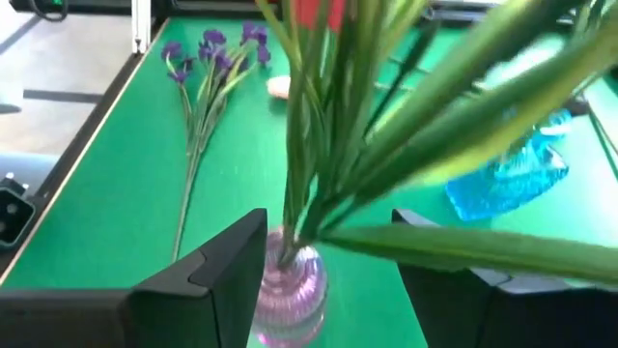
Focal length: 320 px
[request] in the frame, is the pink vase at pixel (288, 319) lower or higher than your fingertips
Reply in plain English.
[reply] The pink vase at pixel (288, 319) is lower in the frame.
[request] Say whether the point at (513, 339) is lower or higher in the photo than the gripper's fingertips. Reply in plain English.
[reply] The point at (513, 339) is lower in the photo.
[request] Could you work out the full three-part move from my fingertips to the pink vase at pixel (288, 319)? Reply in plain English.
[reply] Go 0.022 meters left, 0.092 meters down and 0.047 meters forward.
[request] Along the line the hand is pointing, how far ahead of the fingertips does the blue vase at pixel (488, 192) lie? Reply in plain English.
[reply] 0.153 meters along the approach axis.
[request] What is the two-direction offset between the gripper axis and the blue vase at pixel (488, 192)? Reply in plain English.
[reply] In the end effector's frame, pointing the fingers straight at the blue vase at pixel (488, 192) calls for a shift of 0.147 meters right and 0.057 meters down.
